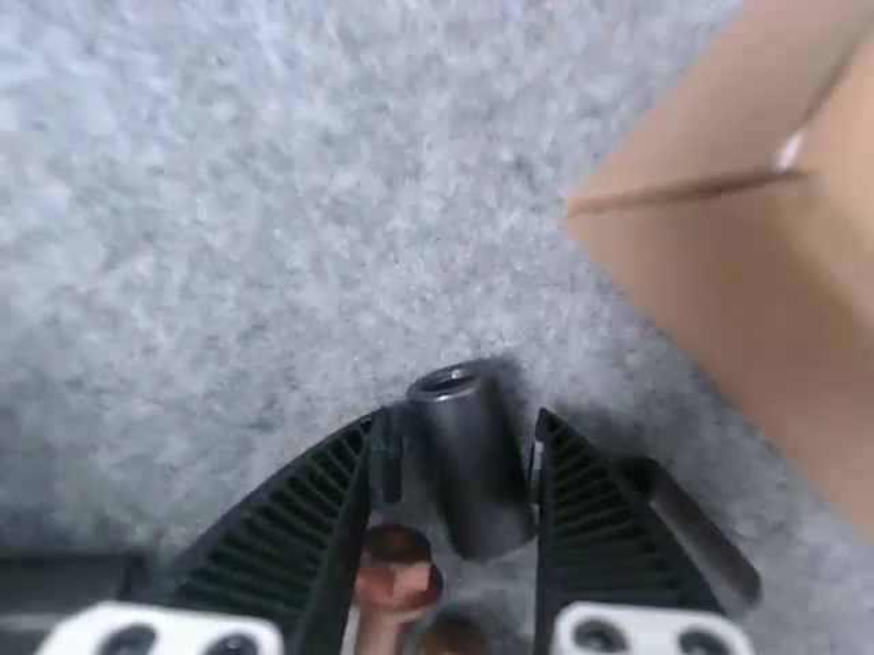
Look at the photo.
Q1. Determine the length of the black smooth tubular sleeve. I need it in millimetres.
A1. 37

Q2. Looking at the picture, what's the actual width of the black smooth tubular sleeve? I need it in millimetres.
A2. 18

